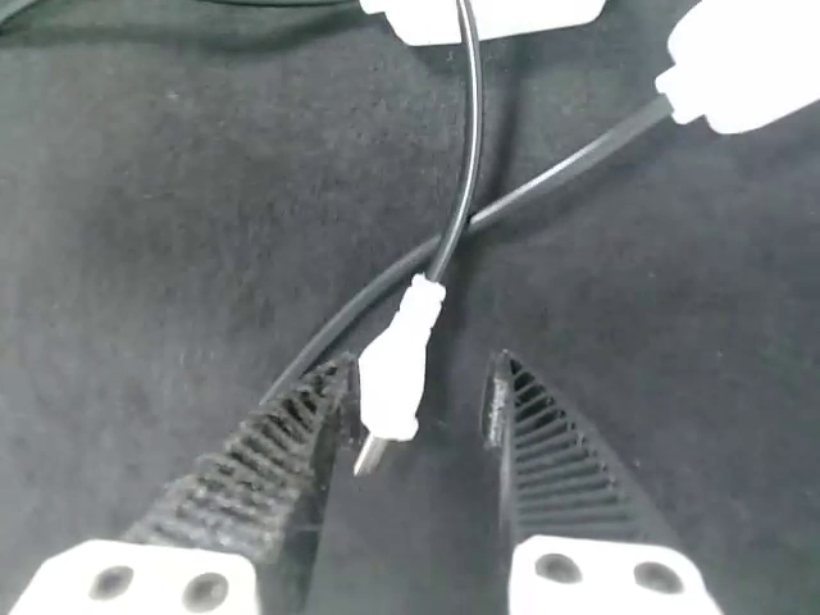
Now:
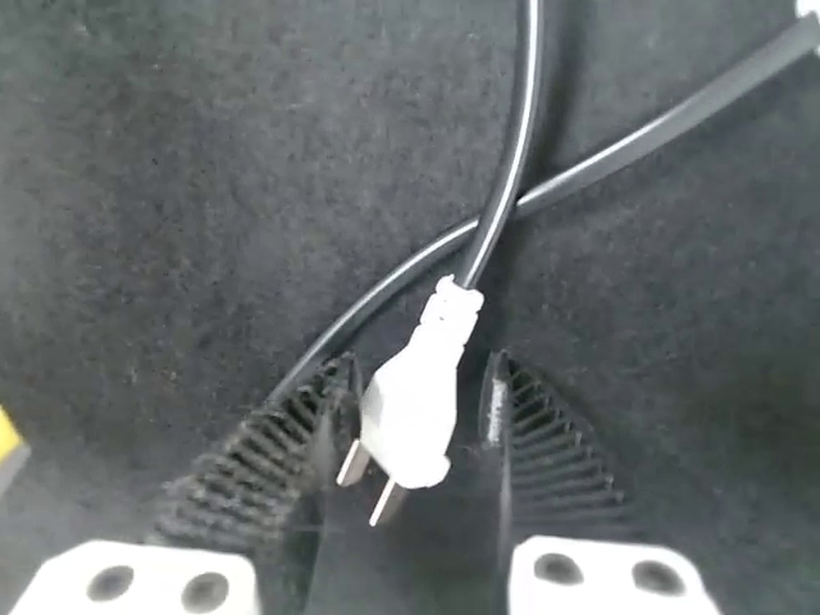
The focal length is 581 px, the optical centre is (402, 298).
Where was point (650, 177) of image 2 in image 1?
[571, 207]
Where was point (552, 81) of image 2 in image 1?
[500, 137]
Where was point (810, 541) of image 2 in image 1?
[717, 509]
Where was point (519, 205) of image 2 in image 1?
[472, 222]
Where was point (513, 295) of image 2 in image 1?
[472, 295]
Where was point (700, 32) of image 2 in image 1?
[602, 105]
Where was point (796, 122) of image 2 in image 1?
[675, 168]
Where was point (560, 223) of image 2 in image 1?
[507, 240]
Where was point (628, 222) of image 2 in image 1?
[556, 240]
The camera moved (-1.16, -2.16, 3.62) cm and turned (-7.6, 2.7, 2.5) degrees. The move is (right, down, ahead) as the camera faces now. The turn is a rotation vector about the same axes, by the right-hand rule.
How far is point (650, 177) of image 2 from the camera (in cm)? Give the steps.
Same point in image 1: (571, 207)
Lens distortion: small
Corrected for the turn = (571, 207) rotated by (7.6, -2.7, -2.5) degrees = (541, 121)
Disparity in x = 541 - 650 = -109 px
Pixels from centre = 541 - 402 = 139 px
Depth = (focal length * move right - pixels from centre * move ahead) / disparity = (581 * (-1.16) - 139 * 3.62) / (-109) = (-673.96 - 503.18) / (-109) = -1177.14 / (-109) = 10.8 cm
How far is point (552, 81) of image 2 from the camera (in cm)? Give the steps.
Same point in image 1: (500, 137)
Lens distortion: small
Corrected for the turn = (500, 137) rotated by (7.6, -2.7, -2.5) degrees = (467, 48)
Disparity in x = 467 - 552 = -85 px
Pixels from centre = 467 - 402 = 65 px
Depth = (focal length * move right - pixels from centre * move ahead) / disparity = (581 * (-1.16) - 65 * 3.62) / (-85) = (-673.96 - 235.3) / (-85) = -909.26 / (-85) = 10.7 cm
